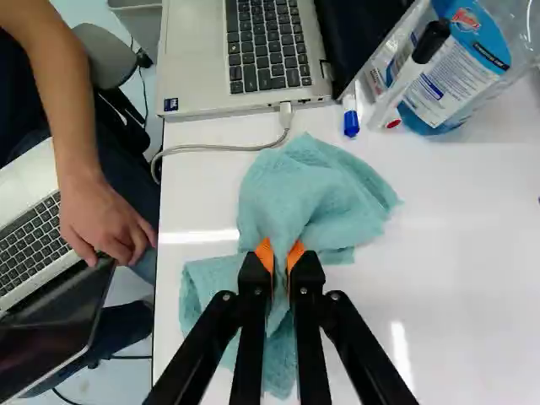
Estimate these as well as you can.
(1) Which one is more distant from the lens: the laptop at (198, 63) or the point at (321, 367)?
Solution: The laptop at (198, 63) lies farther out.
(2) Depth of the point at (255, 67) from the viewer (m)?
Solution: The camera is 0.255 m from the point at (255, 67).
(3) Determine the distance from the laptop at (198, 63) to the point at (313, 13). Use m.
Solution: ~0.175 m
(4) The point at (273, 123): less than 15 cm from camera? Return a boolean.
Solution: False
